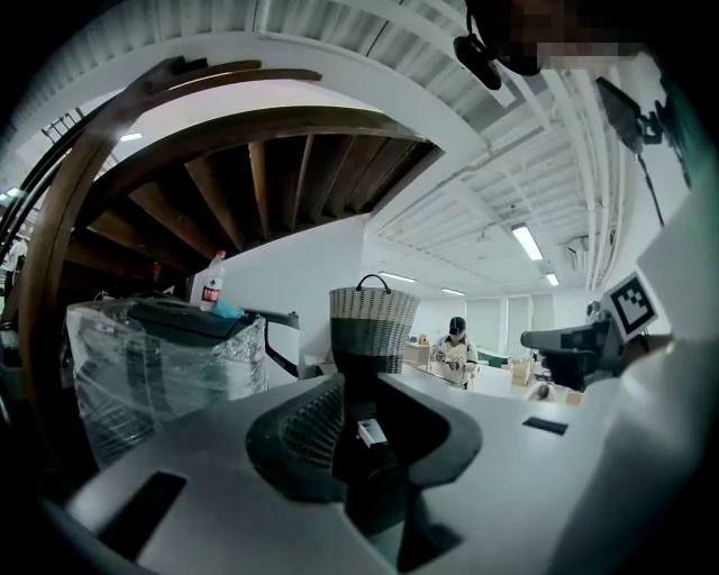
Depth to pixel (443, 219), please. Answer in meters. No need to be exact.
2.2
Please give distance of pixel (310, 371) from pixel (355, 216). Answer in meters. No need to be exact.
1.9
From the viewpoint of this shot, is pixel (480, 228) under 5.2 m away? Answer yes or no.
Yes
Does pixel (451, 234) appear closer to the camera than pixel (396, 142) in this picture? Answer yes or no.
No
From the camera, how far is pixel (292, 291)? Answer in meters. No need to be exact.
1.7
Give me the range from the camera to pixel (310, 371). Answer in meters. No need to be exact.
1.4
Please report the distance between the lens and pixel (355, 216). Answer in meters. No need to be exact.
2.1
Roughly how far is pixel (292, 291) from pixel (443, 219) in the actual scene? Answer in meters. No need to be exact.
2.2
